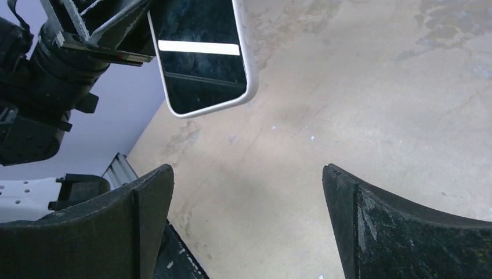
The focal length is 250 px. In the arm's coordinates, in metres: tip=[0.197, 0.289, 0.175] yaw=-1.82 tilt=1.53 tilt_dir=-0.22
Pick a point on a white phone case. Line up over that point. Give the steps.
White phone case: pixel (239, 11)
Going straight down, the gripper lands at: (346, 233)
Gap right in the picture ~ 0.029 m, after correcting for the viewing angle (in raw pixels, the point is left of the landing spot)
Gap up in the picture ~ 0.078 m
Picture right, in the arm's axes = (cos(yaw), sin(yaw)) = (cos(-1.82), sin(-1.82)) = (-0.247, -0.969)
Picture up, in the arm's axes = (-sin(yaw), cos(yaw)) = (0.969, -0.247)
Move = gap right * picture right + gap up * picture up = 0.029 * (-0.247, -0.969) + 0.078 * (0.969, -0.247) = (0.068, -0.047) m
New position = tip + move = (0.197, 0.289) + (0.068, -0.047) = (0.265, 0.242) m
Length of the move = sqrt(0.068**2 + (-0.047)**2) = 0.083 m
Lined up already (within 0.02 m)? 0.083 >= 0.02, so no
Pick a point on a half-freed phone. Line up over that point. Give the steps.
Half-freed phone: pixel (205, 58)
Going straight down, the gripper lands at: (346, 233)
Gap right in the picture ~ -0.005 m
Gap up in the picture ~ 0.067 m
Picture right, in the arm's axes = (cos(yaw), sin(yaw)) = (cos(-1.82), sin(-1.82)) = (-0.247, -0.969)
Picture up, in the arm's axes = (-sin(yaw), cos(yaw)) = (0.969, -0.247)
Move = gap right * picture right + gap up * picture up = -0.005 * (-0.247, -0.969) + 0.067 * (0.969, -0.247) = (0.066, -0.012) m
New position = tip + move = (0.197, 0.289) + (0.066, -0.012) = (0.263, 0.277) m
Length of the move = sqrt(0.066**2 + (-0.012)**2) = 0.067 m
Lined up already (within 0.02 m)? 0.067 >= 0.02, so no
